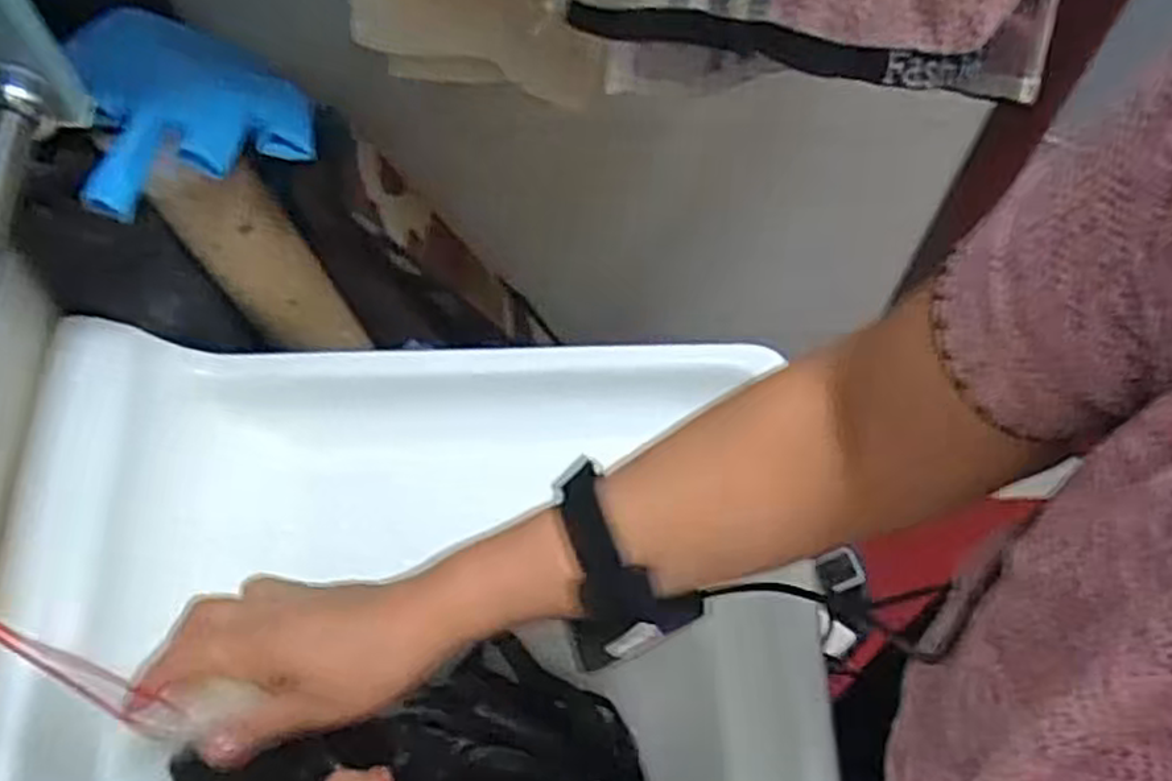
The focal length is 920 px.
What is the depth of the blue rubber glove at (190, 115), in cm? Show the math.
Edges: (94, 110), (315, 110)
Real size ≈ 12.2 cm
Apparent size = 315 - 94 = 221 px
Distance from the camera = focal length * real size / apparent size = 920 * 12.2 / 221 = 50.8 cm
